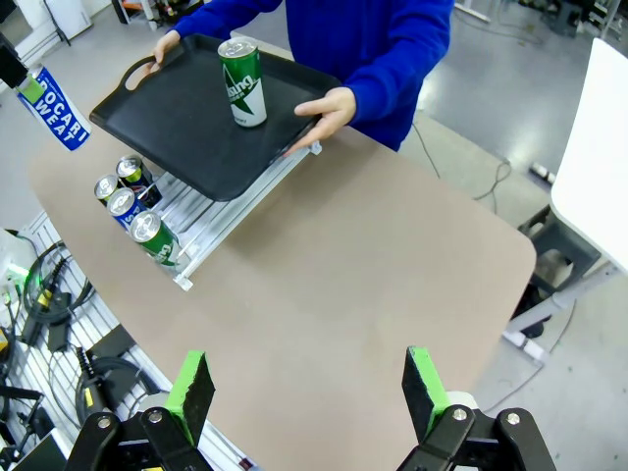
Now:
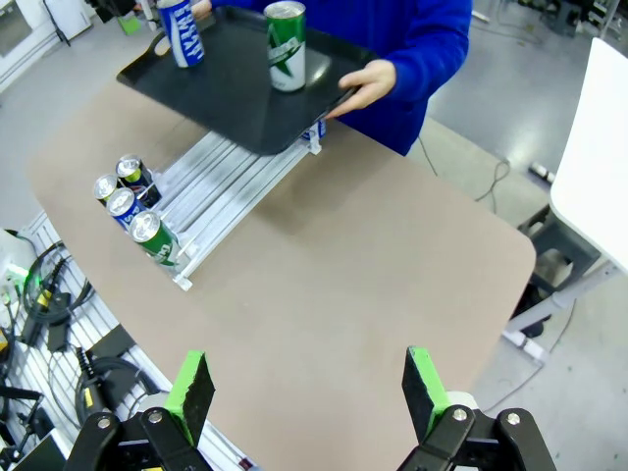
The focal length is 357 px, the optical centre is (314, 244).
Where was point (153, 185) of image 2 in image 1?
[154, 186]
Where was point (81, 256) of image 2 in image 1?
[82, 256]
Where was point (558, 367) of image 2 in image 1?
[558, 367]
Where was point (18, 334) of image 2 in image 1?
[18, 333]
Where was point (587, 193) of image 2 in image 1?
[587, 194]
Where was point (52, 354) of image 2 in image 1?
[52, 354]
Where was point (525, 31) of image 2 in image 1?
[525, 32]
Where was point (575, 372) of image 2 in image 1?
[575, 372]
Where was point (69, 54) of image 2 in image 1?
[69, 53]
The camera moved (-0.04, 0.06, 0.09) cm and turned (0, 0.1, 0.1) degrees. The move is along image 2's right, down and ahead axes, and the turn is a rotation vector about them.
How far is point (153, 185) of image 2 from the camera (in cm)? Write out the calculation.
In image 1: (154, 186)
Lens distortion: too large to triangulate
Depth: about 63.4 cm
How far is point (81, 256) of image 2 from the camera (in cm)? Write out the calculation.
In image 1: (82, 256)
Lens distortion: too large to triangulate
Depth: about 63.3 cm
